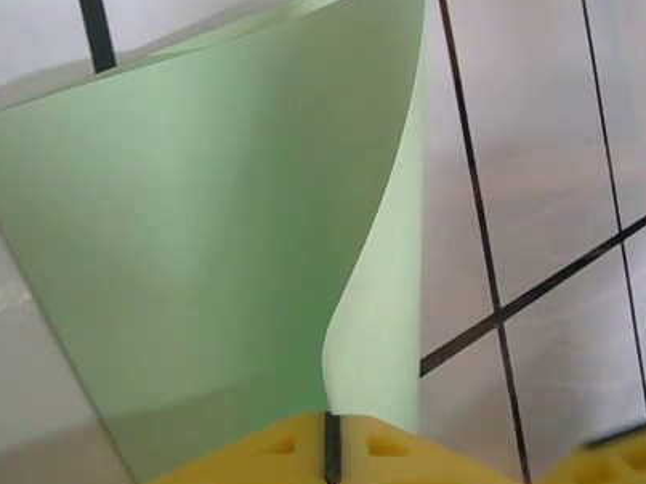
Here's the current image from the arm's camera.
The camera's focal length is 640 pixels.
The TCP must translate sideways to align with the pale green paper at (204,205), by 2.1 cm left.
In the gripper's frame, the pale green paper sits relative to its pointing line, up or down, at 2.8 cm up.
